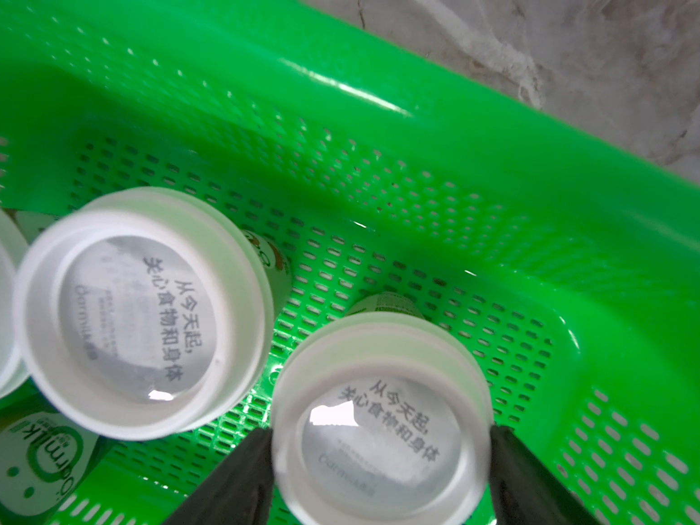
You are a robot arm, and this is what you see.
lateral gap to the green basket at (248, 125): left: 1.9 inches
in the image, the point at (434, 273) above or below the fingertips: above
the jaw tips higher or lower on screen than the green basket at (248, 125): lower
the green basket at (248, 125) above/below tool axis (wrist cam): up: 3.2 inches
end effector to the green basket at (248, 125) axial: 2.0 inches
